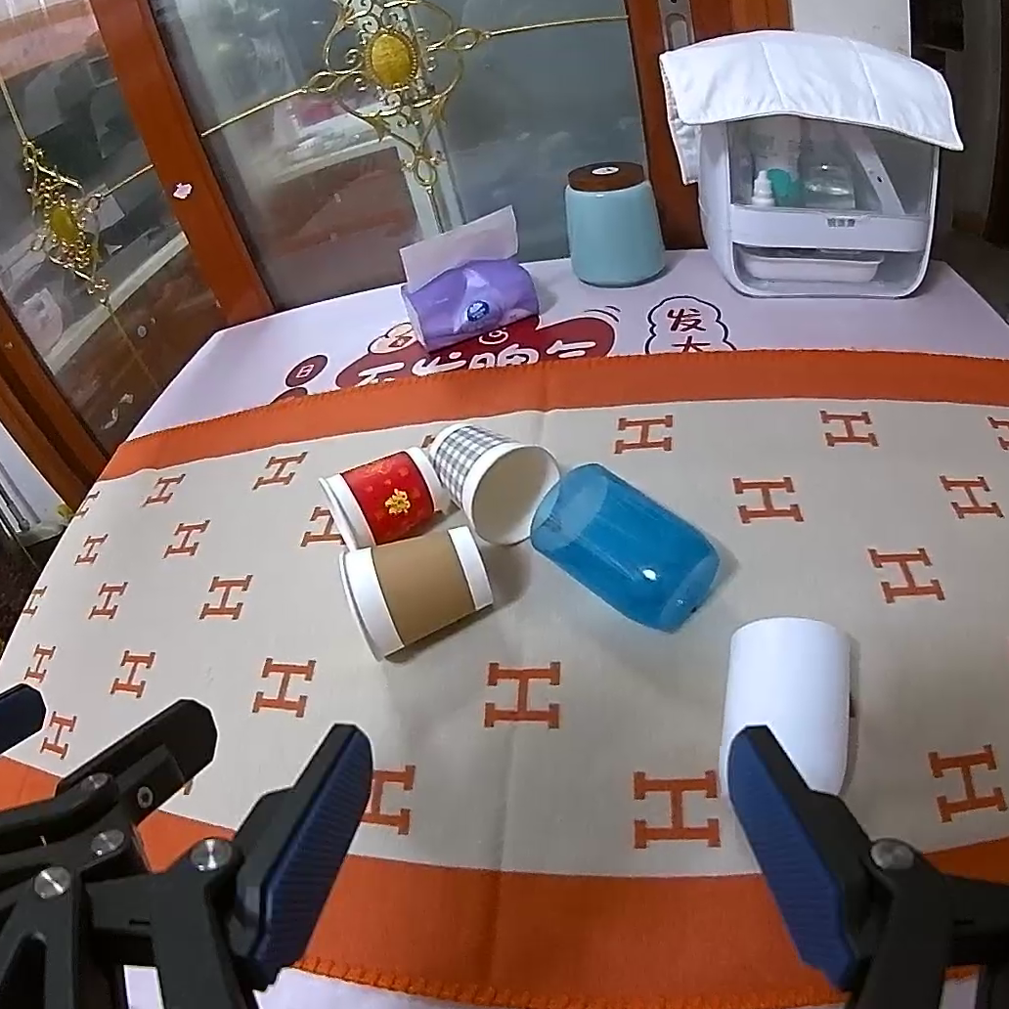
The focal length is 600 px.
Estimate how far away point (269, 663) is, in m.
0.394
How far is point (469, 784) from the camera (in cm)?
32.0
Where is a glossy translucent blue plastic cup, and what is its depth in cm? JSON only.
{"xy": [621, 543], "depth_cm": 33.9}
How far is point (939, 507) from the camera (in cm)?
37.3
